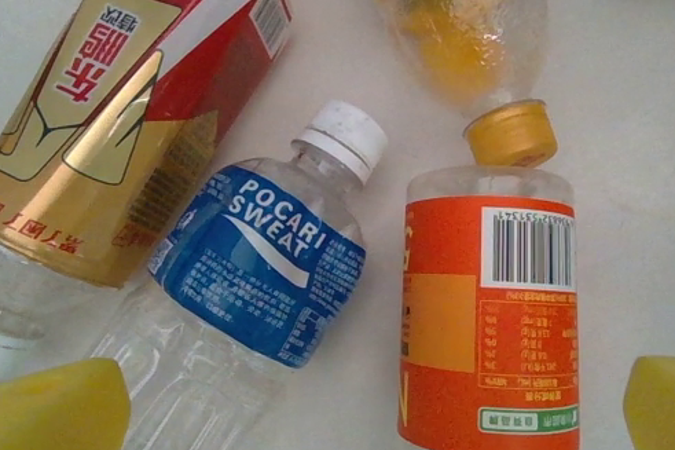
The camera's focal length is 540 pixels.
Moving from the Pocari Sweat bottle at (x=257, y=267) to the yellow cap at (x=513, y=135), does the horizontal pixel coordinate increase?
yes
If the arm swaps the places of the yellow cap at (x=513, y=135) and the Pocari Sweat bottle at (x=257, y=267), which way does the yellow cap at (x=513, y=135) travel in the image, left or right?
left
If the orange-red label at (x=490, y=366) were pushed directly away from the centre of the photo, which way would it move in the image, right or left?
right
